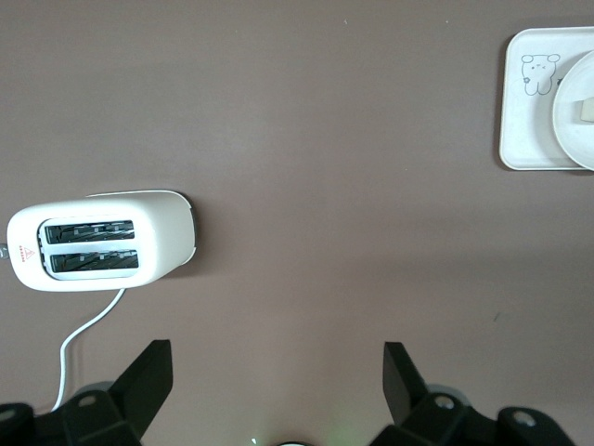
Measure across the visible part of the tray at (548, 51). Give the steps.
Real span ≈ 22.2 cm
Edges: (542, 169), (550, 29)
Span in the image = √((550 - 542)² + (169 - 29)²) = 140 px
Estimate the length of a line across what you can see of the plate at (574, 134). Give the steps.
Real span ≈ 14.9 cm
Edges: (573, 66), (573, 160)
Span in the image = 160 - 66 = 94 px
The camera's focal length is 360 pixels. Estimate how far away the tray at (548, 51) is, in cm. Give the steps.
Depth = focal length × real span / span in the image = 360 × 22.2 / 140 = 57.1 cm
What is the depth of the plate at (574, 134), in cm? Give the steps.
Depth = focal length × real span / span in the image = 360 × 14.9 / 94 = 57.1 cm
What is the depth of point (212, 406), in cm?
68.9
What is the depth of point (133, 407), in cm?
11.8
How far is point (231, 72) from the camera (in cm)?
60.5
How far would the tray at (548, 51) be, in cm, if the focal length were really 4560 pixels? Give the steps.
Depth = focal length × real span / span in the image = 4560 × 22.2 / 140 = 723.1 cm
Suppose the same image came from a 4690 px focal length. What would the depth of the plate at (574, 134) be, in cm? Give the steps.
Depth = focal length × real span / span in the image = 4690 × 14.9 / 94 = 743.4 cm
